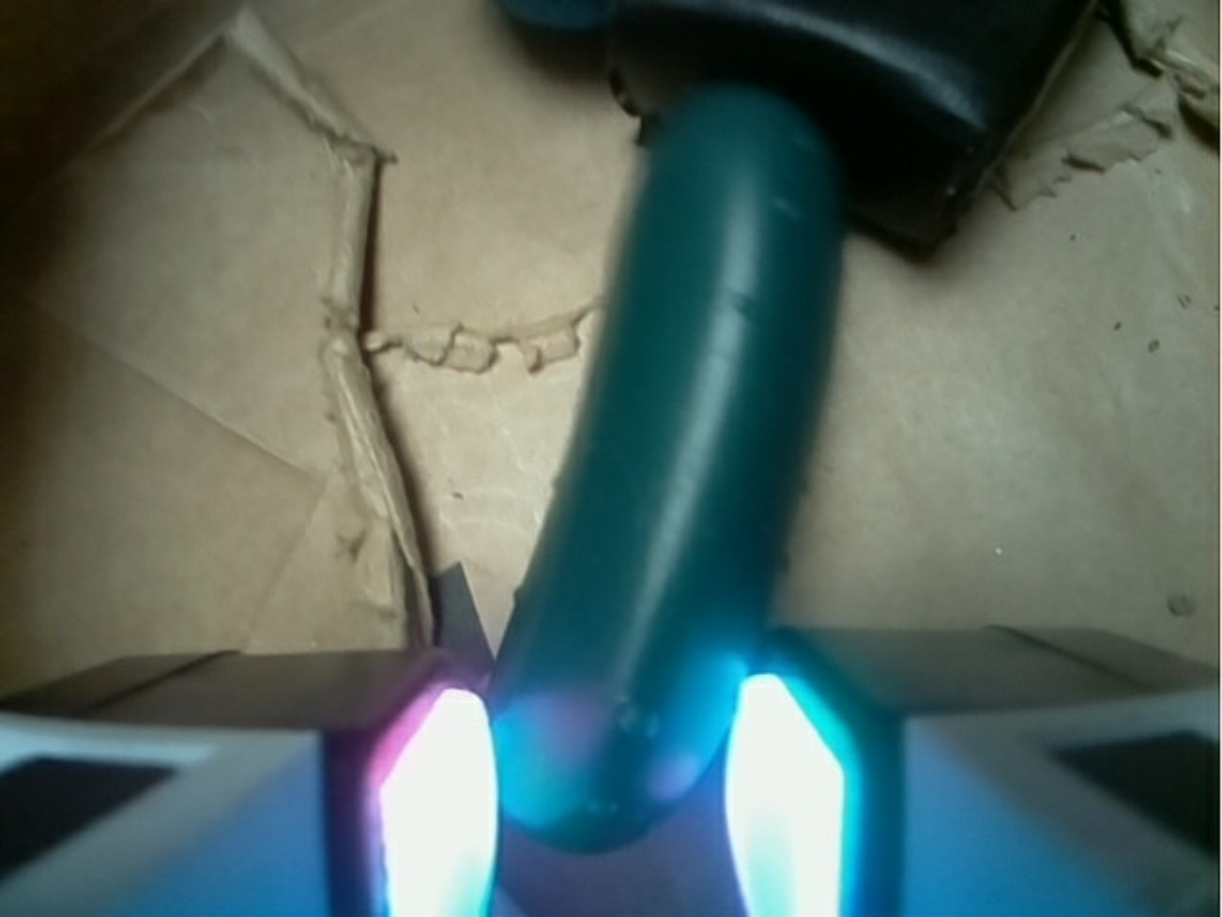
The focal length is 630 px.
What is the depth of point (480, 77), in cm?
8.9
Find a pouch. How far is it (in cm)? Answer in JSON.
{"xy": [898, 94], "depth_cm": 5.3}
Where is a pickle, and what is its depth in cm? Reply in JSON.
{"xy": [695, 440], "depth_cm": 5.9}
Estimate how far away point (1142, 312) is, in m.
0.063
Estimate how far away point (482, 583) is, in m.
0.077
